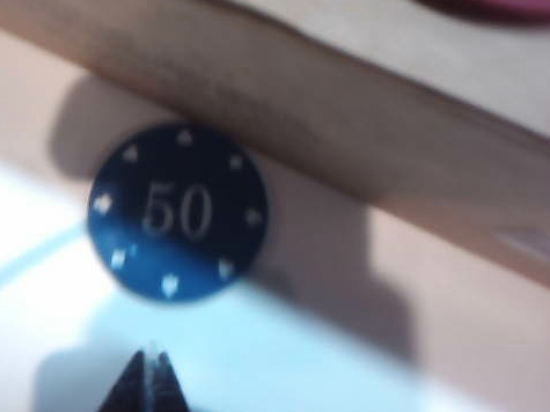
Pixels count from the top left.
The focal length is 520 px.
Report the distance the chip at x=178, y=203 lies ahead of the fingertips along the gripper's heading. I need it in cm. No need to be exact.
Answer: Roughly 3 centimetres ahead of the tips.
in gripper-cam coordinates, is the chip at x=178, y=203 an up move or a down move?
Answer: That's a move up.
